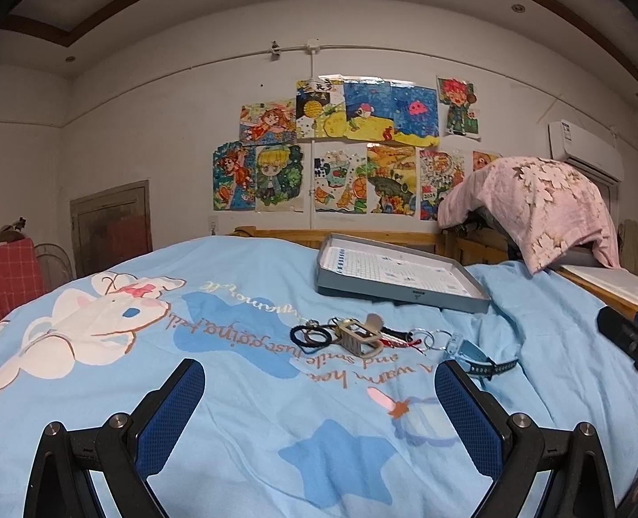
From the lens, the grey tray at (396,289) is about 18 in away.
Of the surface at (180,337) and the surface at (424,397), the more remote from the camera is the surface at (180,337).
A straight line from the surface at (455,142) to the grey tray at (396,289) would be 47 in long.
The actual distance between the surface at (311,54) and the surface at (436,206) is close to 42 in.
The camera depth at the surface at (455,142) is 49 in.
Measured from the camera, the surface at (436,206) is 52 in away.
